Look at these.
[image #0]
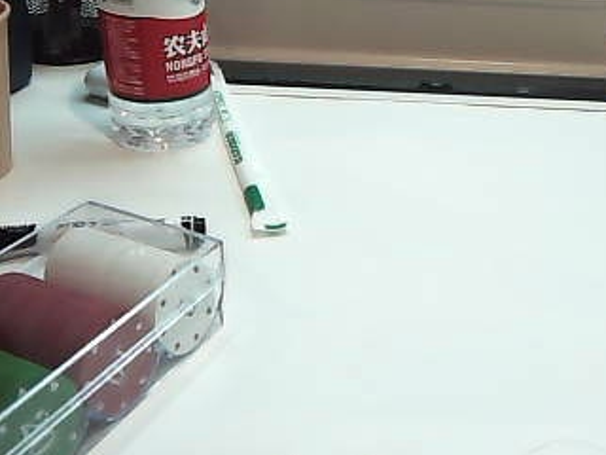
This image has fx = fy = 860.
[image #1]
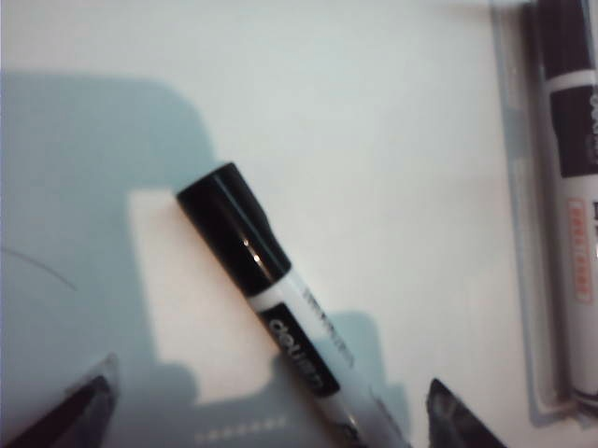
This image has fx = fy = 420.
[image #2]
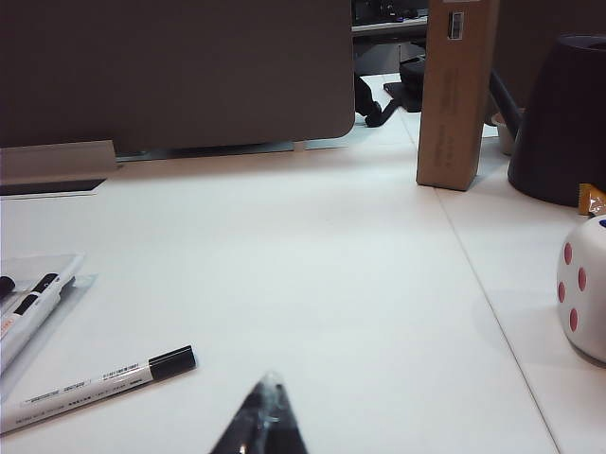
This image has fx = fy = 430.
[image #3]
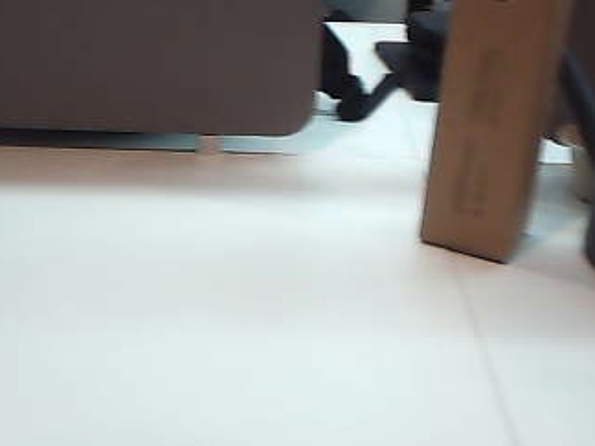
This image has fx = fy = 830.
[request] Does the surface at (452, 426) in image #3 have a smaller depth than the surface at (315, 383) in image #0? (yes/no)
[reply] no
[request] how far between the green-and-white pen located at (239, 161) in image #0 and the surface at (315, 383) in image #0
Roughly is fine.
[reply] ~197 mm
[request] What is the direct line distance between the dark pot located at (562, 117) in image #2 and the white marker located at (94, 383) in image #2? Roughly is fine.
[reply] ~531 mm
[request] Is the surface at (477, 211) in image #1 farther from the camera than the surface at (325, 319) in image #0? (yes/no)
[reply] no
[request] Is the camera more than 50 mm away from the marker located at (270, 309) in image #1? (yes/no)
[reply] yes
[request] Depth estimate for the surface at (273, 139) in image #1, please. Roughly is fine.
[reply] ~119 mm
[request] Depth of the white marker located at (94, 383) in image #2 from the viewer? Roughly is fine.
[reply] ~310 mm
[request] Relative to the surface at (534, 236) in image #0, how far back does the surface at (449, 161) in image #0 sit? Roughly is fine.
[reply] ~79 mm
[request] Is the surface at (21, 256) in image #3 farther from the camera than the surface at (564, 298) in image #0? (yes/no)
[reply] yes
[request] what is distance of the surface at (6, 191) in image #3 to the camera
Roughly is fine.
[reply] ~694 mm
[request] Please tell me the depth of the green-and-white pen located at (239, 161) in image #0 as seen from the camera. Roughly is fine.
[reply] ~524 mm
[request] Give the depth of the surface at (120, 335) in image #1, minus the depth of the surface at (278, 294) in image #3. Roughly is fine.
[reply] -443 mm
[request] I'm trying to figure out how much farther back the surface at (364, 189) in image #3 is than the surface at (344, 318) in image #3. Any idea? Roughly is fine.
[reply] ~206 mm
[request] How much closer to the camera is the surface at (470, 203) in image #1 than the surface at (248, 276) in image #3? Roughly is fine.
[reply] 431 mm
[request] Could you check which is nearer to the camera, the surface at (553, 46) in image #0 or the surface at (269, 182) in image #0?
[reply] the surface at (269, 182) in image #0
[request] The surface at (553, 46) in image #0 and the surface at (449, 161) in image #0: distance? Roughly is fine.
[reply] ~224 mm
